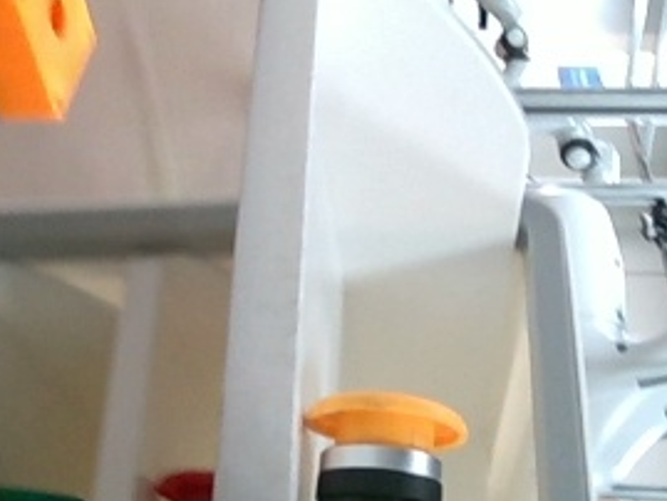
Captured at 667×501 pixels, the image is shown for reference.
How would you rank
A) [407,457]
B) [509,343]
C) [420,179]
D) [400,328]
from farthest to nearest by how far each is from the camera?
[509,343] > [400,328] > [420,179] > [407,457]

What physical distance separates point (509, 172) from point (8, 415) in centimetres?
20.7

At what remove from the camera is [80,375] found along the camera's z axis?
0.388 m

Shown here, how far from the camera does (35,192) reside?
0.595m

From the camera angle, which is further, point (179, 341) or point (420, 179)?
point (179, 341)

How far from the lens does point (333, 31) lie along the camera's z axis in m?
0.237

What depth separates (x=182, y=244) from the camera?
323 millimetres

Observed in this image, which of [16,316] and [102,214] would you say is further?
[16,316]

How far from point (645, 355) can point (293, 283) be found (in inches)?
22.93

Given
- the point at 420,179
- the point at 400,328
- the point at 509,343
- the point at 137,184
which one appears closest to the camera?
the point at 420,179

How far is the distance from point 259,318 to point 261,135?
41 mm

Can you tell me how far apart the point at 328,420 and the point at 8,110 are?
1.028 feet

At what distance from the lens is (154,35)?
0.848 m

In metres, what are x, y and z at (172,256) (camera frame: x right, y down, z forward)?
(-0.055, 0.002, 0.326)

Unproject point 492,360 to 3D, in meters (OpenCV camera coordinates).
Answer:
(0.055, 0.038, 0.334)

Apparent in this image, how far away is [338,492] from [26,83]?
314 mm

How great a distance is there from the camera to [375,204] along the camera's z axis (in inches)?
10.91

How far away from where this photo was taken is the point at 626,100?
1.375m

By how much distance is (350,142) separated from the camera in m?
0.260

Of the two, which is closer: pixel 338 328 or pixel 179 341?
pixel 338 328

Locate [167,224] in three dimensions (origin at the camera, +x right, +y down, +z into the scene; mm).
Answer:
(-56, -9, 320)

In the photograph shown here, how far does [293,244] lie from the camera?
171 mm

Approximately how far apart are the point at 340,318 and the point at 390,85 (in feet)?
0.242
